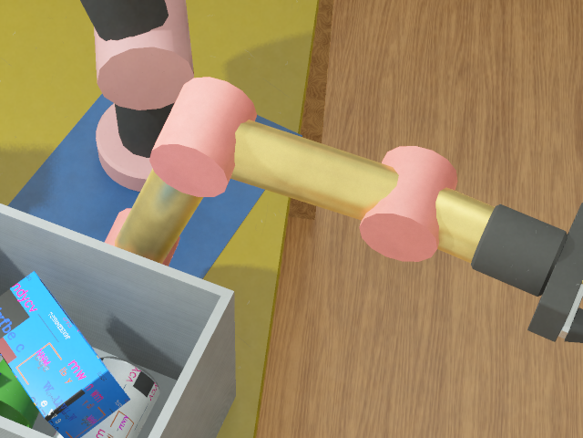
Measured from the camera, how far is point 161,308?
1.169 m

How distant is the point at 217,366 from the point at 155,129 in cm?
34.1

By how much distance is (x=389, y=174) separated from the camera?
1.035 meters

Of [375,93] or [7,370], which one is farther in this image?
[375,93]

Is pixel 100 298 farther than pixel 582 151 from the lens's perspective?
No

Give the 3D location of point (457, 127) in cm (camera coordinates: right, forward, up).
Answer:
(36.4, 264.7, 20.1)

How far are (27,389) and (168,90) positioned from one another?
371 millimetres

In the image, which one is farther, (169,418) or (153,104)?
(153,104)

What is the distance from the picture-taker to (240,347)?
1.319 meters

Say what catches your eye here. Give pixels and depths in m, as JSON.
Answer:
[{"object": "box", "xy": [55, 360], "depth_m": 1.095}]

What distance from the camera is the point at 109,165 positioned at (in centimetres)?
141.1

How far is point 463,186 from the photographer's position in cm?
255.8

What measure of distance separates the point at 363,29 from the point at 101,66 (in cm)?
161.6

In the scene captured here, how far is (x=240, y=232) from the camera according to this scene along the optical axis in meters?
1.402

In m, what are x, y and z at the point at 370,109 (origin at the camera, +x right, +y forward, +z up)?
(0.174, 2.668, 0.242)

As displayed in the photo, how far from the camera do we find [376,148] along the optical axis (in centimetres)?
260.8

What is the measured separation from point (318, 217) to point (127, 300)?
133.9 cm

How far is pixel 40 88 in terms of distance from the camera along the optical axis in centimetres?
151.1
